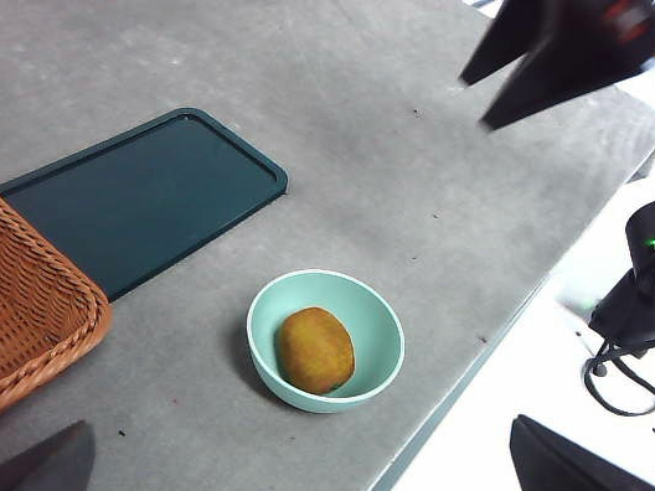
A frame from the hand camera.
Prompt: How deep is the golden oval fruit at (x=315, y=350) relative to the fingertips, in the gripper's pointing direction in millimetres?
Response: Approximately 276 millimetres.

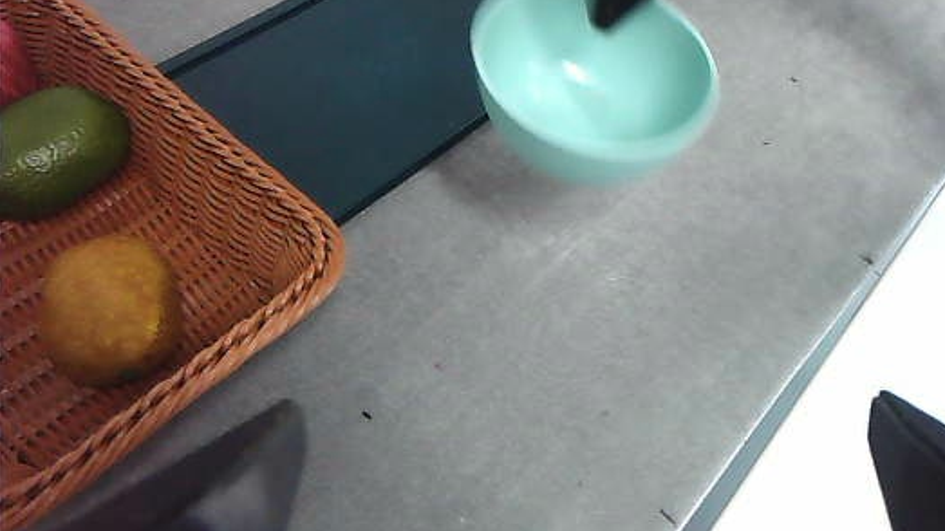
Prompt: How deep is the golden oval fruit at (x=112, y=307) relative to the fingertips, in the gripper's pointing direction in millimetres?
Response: Approximately 224 millimetres.

